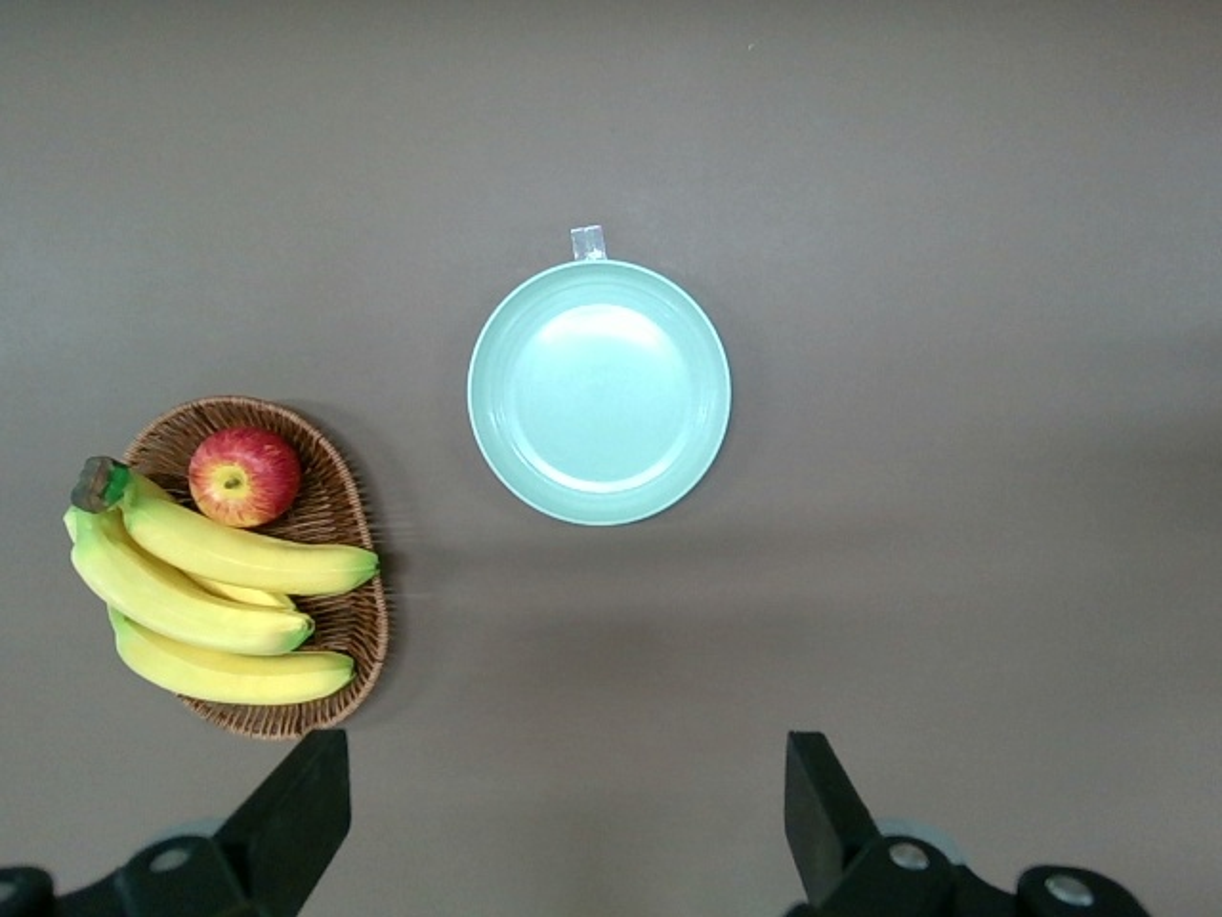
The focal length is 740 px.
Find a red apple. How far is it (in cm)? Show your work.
Position in the image: (243, 472)
Opposite edges: (244, 426), (244, 526)
Apparent size = 526 - 426 = 100 px
Physical size: about 7.3 cm
Depth = focal length * physical size / apparent size = 740 * 7.3 / 100 = 54.0 cm
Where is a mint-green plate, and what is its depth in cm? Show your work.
Position in the image: (600, 373)
Opposite edges: (599, 260), (599, 524)
Apparent size = 524 - 260 = 264 px
Physical size: about 19.7 cm
Depth = focal length * physical size / apparent size = 740 * 19.7 / 264 = 55.2 cm
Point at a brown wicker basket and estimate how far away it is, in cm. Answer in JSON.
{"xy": [329, 511], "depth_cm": 58.8}
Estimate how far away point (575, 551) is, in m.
0.595
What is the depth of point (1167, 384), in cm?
55.2
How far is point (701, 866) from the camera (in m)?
0.624
